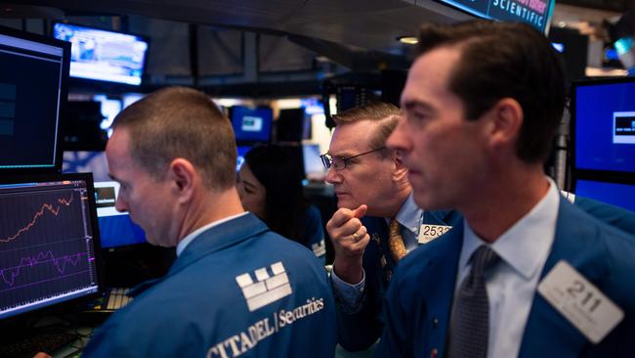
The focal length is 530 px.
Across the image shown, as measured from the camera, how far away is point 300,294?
1.26 meters

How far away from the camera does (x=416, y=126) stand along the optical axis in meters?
0.95

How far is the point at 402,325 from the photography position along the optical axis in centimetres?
118

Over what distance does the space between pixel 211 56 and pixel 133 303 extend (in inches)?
285

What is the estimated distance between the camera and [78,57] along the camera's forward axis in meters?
4.23

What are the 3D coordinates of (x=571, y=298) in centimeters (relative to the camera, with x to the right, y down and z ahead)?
(41, 19, 86)

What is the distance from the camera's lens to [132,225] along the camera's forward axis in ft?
8.34

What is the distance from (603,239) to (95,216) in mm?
1611

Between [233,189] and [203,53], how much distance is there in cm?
696

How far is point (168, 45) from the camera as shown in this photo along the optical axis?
7422 mm

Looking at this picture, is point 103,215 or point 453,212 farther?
point 103,215

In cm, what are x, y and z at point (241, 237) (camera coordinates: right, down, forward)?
(-17, 13, 122)

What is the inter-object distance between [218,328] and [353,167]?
1173 millimetres

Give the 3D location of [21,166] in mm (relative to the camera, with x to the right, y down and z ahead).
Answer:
(-966, -40, 1730)

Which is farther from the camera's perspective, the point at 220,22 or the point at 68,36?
the point at 68,36

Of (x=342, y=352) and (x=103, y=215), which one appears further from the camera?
(x=103, y=215)

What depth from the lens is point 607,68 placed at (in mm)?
7930

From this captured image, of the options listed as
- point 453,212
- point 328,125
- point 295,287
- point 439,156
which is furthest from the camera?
point 328,125

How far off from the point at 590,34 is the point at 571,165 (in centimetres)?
347

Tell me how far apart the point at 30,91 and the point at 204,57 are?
20.9 ft

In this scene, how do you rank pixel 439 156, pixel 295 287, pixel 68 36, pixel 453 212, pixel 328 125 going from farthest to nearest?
1. pixel 68 36
2. pixel 328 125
3. pixel 453 212
4. pixel 295 287
5. pixel 439 156

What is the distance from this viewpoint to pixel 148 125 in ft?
4.02

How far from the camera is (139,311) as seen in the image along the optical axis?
100cm
